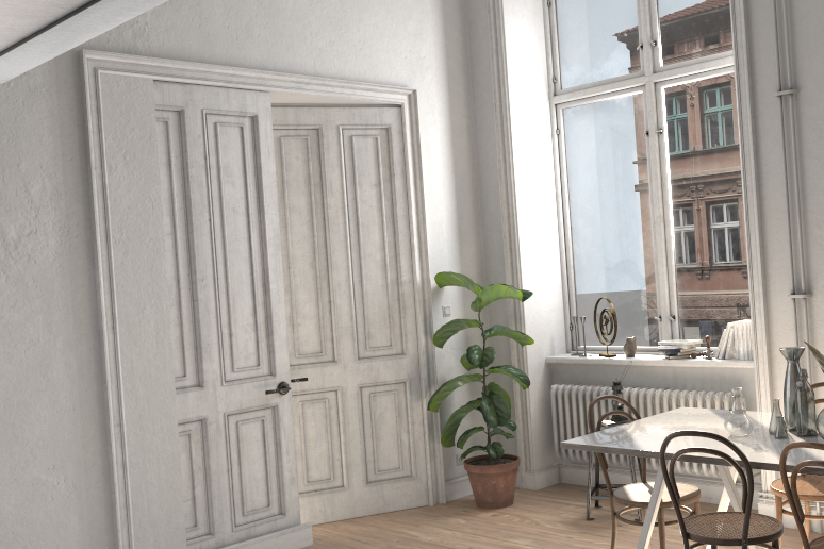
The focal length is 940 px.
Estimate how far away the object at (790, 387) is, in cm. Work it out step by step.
Edge pixels: (789, 347), (794, 428)
Real size ≈ 38.0 cm
Apparent size = sqrt((794 - 789)^2 + (428 - 347)^2) = 81 px
Depth = focal length * real size / apparent size = 940 * 38.0 / 81 = 441.0 cm
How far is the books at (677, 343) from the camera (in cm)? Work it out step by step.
Edge pixels: (657, 343), (702, 343)
Real size ≈ 30.2 cm
Apparent size = 702 - 657 = 45 px
Depth = focal length * real size / apparent size = 940 * 30.2 / 45 = 630.8 cm
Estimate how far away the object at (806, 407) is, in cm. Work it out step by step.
Edge pixels: (801, 369), (806, 436)
Real size ≈ 30.3 cm
Apparent size = sqrt((806 - 801)^2 + (436 - 369)^2) = 67 px
Depth = focal length * real size / apparent size = 940 * 30.3 / 67 = 425.1 cm
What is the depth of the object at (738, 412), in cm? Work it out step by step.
Edge pixels: (732, 390), (746, 436)
Real size ≈ 22.3 cm
Apparent size = sqrt((746 - 732)^2 + (436 - 390)^2) = 48 px
Depth = focal length * real size / apparent size = 940 * 22.3 / 48 = 436.7 cm
